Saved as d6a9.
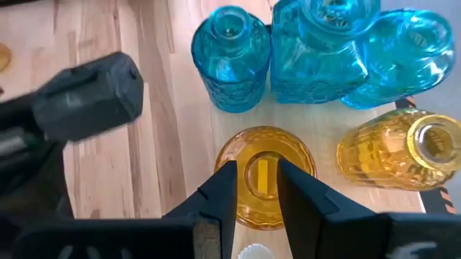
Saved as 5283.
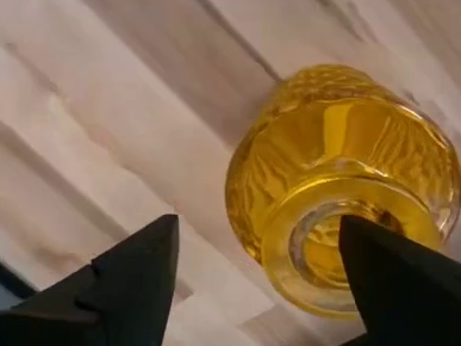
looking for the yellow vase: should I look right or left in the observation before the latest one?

Right.

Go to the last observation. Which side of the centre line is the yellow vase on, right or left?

Right.

